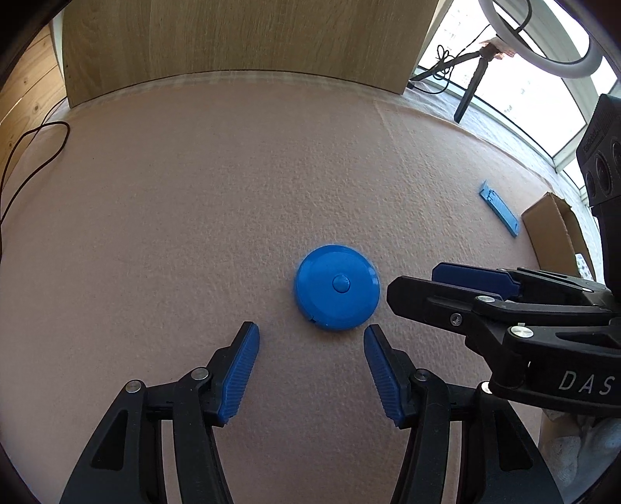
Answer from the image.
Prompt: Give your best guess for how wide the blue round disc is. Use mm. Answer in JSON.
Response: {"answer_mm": 49}

